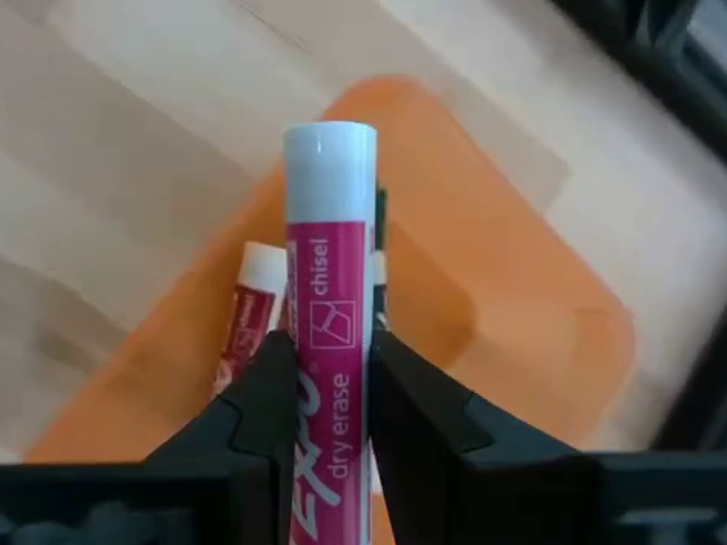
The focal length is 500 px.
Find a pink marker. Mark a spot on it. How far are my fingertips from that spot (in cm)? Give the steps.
Where the fingertips would meet: at (338, 361), depth ≈ 10.9 cm
Pink marker: at (329, 148), depth ≈ 9.0 cm
Forward = object depth − fingertip depth = 9.0 − 10.9 = -1.9 cm
Right of the fingertips ≈ -0.3 cm
Down from the fingertips ≈ -4.2 cm
Straight-line distance = √(forward² + right² + down²) = √((-1.9)² + (-0.3)² + (-4.2)²) = 4.6 cm
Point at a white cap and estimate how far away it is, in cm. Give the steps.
Pixel: (265, 258)
Edge pixels: (260, 289), (269, 246)
Size in pixels = √((269 − 260)² + (289 − 246)²) = 44 px
Real size ≈ 1.5 cm
Depth = focal length × real size / size in pixels = 500 × 1.5 / 44 = 17.0 cm
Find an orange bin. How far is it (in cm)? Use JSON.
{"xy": [503, 309], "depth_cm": 22.1}
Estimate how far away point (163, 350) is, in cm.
18.8
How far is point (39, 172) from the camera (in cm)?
17.5
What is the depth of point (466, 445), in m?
0.062
